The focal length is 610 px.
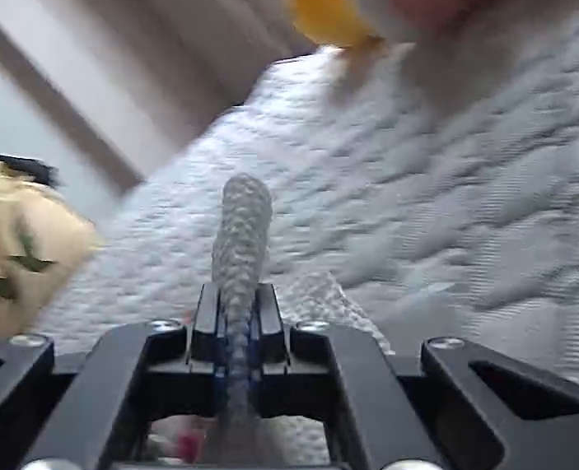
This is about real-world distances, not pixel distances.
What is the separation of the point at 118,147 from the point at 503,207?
1938mm

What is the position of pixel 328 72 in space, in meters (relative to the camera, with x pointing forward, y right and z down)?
(1.186, 0.079, -0.321)

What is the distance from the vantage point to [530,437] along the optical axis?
64 millimetres

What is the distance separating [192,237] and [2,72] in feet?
4.778

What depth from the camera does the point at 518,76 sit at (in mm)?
506

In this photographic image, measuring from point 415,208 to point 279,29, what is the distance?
209.5cm

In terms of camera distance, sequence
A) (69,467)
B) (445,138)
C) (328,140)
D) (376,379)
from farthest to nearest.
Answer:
(328,140) > (445,138) > (376,379) > (69,467)

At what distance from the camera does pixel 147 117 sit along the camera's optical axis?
2.311 meters

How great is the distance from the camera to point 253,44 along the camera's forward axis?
2.413m

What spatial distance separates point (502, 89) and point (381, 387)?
19.32 inches

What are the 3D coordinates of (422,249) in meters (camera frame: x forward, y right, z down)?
(0.425, 0.093, 0.012)

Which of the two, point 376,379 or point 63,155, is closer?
point 376,379

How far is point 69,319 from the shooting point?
116.2 centimetres

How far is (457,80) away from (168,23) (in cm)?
214.5

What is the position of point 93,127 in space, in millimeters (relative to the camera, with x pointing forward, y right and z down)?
(2098, -703, -378)

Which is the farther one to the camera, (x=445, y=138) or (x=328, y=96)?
(x=328, y=96)

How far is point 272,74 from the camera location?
66.68 inches

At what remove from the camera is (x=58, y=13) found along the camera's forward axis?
87.46 inches

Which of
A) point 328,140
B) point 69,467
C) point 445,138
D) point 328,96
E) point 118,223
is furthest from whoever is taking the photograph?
point 118,223

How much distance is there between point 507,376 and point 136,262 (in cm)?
109.7

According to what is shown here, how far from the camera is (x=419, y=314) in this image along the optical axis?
37.1cm

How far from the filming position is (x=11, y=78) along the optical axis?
6.555 ft

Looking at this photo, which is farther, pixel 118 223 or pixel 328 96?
pixel 118 223
